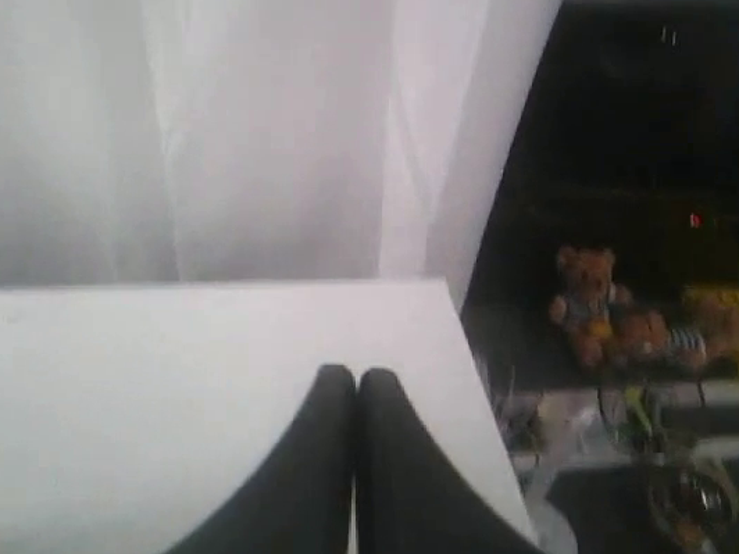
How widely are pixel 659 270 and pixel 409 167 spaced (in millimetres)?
1367

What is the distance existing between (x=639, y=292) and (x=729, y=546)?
660 mm

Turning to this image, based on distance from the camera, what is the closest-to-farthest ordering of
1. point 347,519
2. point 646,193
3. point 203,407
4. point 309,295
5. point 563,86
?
point 347,519 → point 203,407 → point 309,295 → point 563,86 → point 646,193

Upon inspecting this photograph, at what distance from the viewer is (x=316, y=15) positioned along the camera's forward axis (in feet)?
2.019

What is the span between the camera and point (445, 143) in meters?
0.729

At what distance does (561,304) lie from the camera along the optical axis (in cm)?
174.4

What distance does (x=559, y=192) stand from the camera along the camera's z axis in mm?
1807

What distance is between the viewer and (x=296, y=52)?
63.6cm

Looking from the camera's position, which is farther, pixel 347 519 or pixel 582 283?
pixel 582 283

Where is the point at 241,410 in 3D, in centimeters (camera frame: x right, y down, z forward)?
(-11.7, 12.1, 63.3)

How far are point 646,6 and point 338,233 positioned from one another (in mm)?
780

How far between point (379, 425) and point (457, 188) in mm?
693

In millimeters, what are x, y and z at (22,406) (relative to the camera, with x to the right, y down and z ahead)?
(-304, 113, 609)

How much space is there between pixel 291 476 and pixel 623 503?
4.850 feet

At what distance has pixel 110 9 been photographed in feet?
1.924

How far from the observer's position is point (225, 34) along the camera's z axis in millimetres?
616

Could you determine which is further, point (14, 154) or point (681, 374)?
point (681, 374)

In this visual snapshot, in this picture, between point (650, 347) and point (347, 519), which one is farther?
point (650, 347)

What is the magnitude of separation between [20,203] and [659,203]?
5.369 feet

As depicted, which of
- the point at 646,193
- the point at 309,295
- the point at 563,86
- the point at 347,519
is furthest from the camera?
the point at 646,193

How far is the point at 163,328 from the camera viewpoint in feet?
2.277

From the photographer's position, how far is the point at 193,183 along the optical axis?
0.720 m

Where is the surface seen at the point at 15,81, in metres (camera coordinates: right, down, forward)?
(-0.325, -0.180, 0.620)
